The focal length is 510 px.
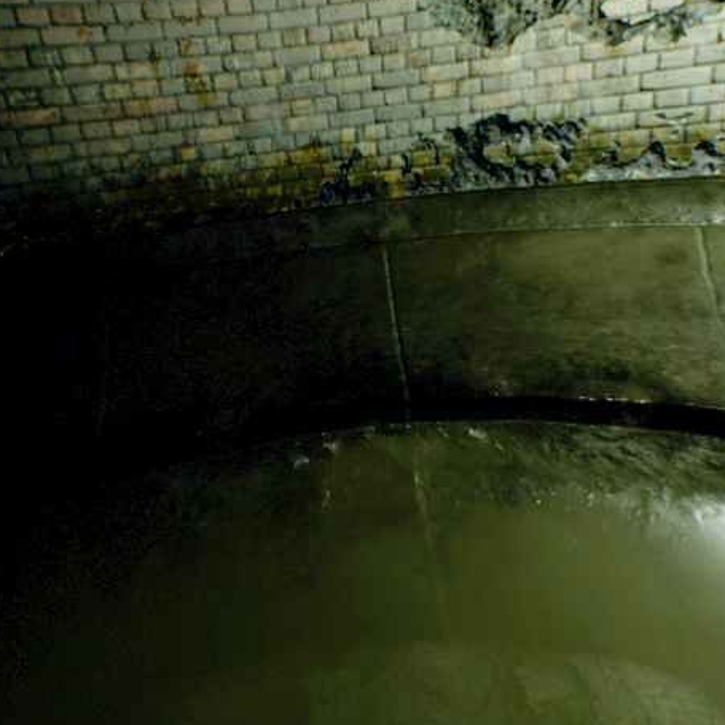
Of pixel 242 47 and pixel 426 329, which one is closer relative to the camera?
pixel 426 329

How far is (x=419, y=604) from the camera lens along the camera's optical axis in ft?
4.53

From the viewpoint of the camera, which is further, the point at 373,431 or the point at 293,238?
the point at 293,238

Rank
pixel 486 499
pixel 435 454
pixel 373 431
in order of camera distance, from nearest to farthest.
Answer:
1. pixel 486 499
2. pixel 435 454
3. pixel 373 431

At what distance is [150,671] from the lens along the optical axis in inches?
49.5

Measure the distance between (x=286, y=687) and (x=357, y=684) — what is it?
0.17 metres

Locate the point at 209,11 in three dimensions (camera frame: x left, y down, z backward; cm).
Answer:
(85, -195, -268)

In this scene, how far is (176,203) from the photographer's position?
3.02 m

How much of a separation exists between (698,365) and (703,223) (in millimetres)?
1146

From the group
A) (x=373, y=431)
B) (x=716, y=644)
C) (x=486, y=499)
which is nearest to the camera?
(x=716, y=644)

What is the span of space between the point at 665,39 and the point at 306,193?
2.08m

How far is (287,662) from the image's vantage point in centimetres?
126

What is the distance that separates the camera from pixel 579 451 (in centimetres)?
191

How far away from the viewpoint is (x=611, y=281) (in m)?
2.70

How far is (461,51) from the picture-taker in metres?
2.87

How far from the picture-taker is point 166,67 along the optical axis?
2725 millimetres

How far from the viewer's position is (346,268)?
10.00ft

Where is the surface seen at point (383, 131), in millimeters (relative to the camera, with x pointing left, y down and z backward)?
(-123, -1431, -3084)

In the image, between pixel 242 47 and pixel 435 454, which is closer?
pixel 435 454

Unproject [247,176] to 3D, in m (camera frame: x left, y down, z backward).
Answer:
(0.72, -1.17, -3.08)

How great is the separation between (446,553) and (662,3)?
113 inches

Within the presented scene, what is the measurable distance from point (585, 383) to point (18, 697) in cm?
205

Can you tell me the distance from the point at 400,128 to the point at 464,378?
175cm
